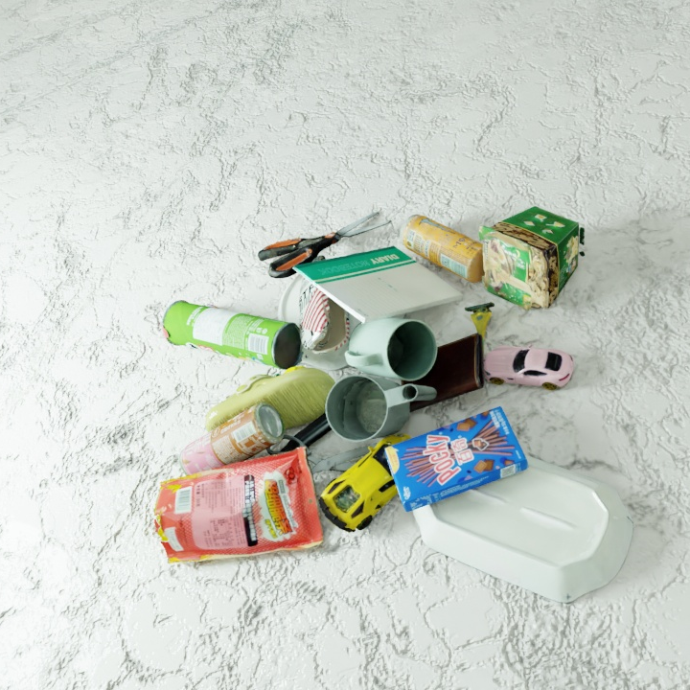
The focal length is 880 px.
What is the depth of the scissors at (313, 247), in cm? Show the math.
Edges: (268, 267), (379, 211)
Actual size across the view ≈ 19.9 cm
Apparent size = √((379 − 268)² + (267 − 211)²) = 124 px
Depth = focal length × actual size / apparent size = 880 × 19.9 / 124 = 141.2 cm
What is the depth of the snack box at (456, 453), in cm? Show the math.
Edges: (394, 481), (516, 436)
Actual size across the view ≈ 15.8 cm
Apparent size = √((516 − 394)² + (481 − 436)²) = 130 px
Depth = focal length × actual size / apparent size = 880 × 15.8 / 130 = 107.0 cm
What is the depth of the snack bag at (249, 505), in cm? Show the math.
Edges: (156, 532), (316, 496)
Actual size across the view ≈ 21.0 cm
Apparent size = √((316 − 156)² + (532 − 496)²) = 164 px
Depth = focal length × actual size / apparent size = 880 × 21.0 / 164 = 112.7 cm
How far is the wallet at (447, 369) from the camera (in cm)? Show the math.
Edges: (479, 335), (412, 411)
Actual size across the view ≈ 13.8 cm
Apparent size = √((479 − 412)² + (411 − 335)²) = 101 px
Depth = focal length × actual size / apparent size = 880 × 13.8 / 101 = 120.2 cm
